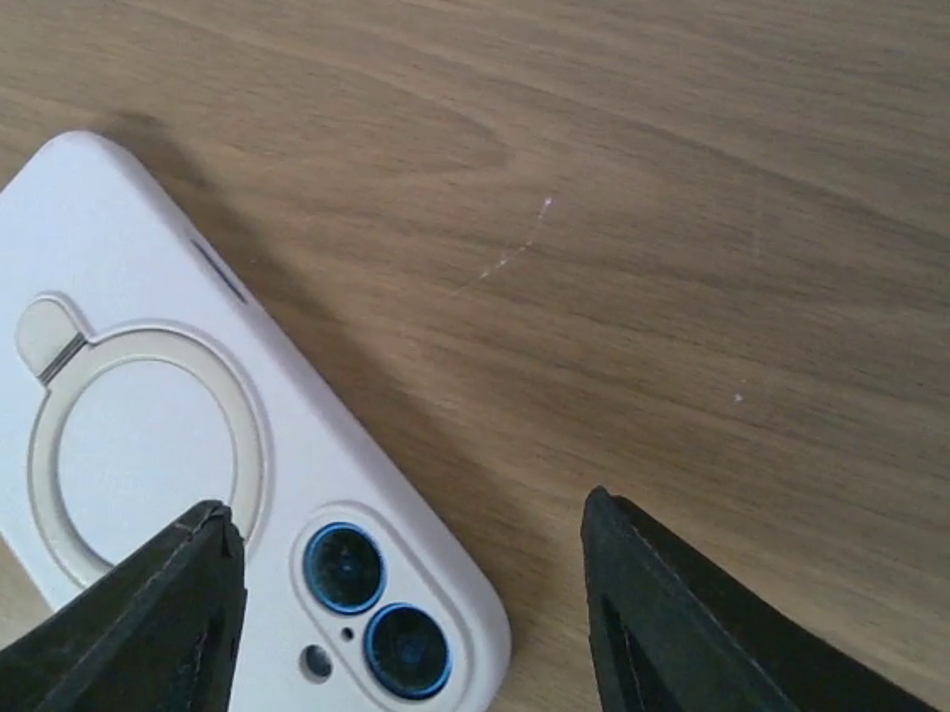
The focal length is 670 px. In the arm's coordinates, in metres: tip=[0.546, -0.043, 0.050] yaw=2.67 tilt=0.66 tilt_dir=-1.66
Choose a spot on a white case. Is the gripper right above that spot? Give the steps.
White case: pixel (104, 382)
Spot straight below the gripper: (462, 501)
Gap right in the picture: about -0.074 m
Gap up in the picture: about 0.024 m
Picture right, in the arm's axes = (cos(yaw), sin(yaw)) = (cos(2.67), sin(2.67)) = (-0.891, 0.454)
Picture up, in the arm's axes = (-sin(yaw), cos(yaw)) = (-0.454, -0.891)
Move = gap right * picture right + gap up * picture up = -0.074 * (-0.891, 0.454) + 0.024 * (-0.454, -0.891) = (0.055, -0.055) m
New position = tip + move = (0.546, -0.043) + (0.055, -0.055) = (0.601, -0.098) m
Distance to move = sqrt(0.055^2 + (-0.055)^2) = 0.078 m
Lined up (within 0.02 m)? 0.078 >= 0.02, so no
